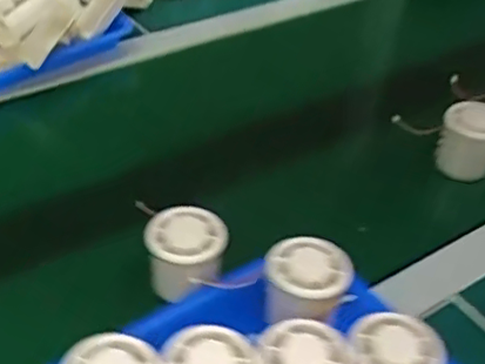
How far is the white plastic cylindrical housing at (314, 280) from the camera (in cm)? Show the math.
Opposite edges: (264, 273), (354, 273)
Actual span ~ 6.7 cm
Span in pixels = 354 - 264 = 90 px
Focal length ~ 680 px
Depth = focal length * actual span / span in pixels = 680 * 6.7 / 90 = 50.6 cm
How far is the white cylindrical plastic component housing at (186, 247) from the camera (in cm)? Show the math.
Opposite edges: (176, 206), (176, 301)
Actual span ~ 7.5 cm
Span in pixels = 301 - 206 = 95 px
Depth = focal length * actual span / span in pixels = 680 * 7.5 / 95 = 53.7 cm
